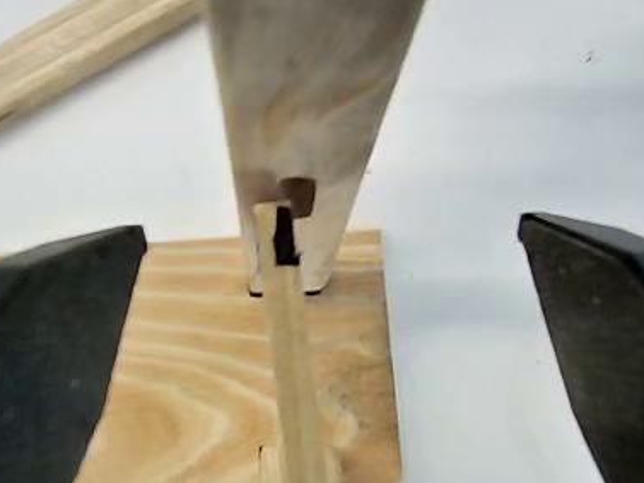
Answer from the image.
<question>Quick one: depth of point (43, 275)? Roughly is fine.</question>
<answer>7 cm</answer>
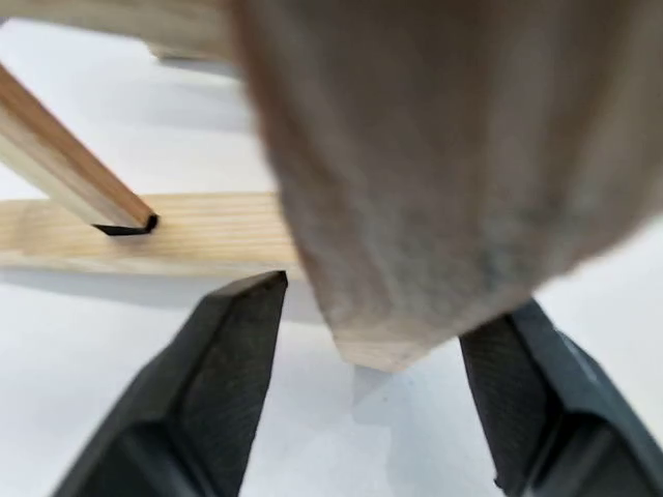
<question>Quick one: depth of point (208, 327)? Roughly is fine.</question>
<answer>6 cm</answer>
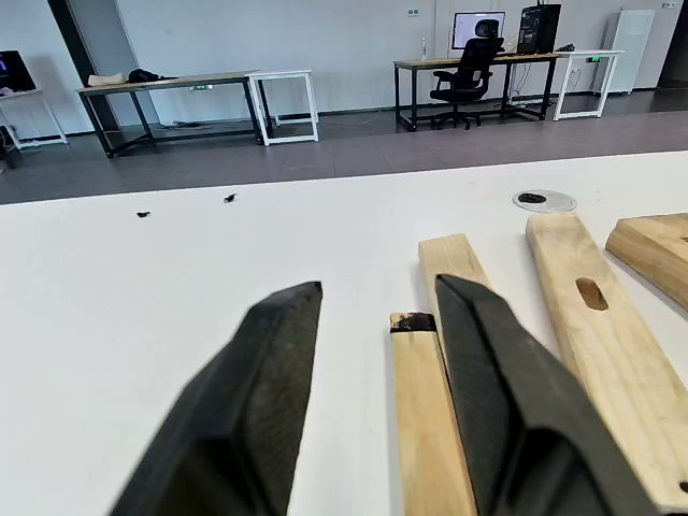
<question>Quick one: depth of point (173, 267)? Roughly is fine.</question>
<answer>31 cm</answer>
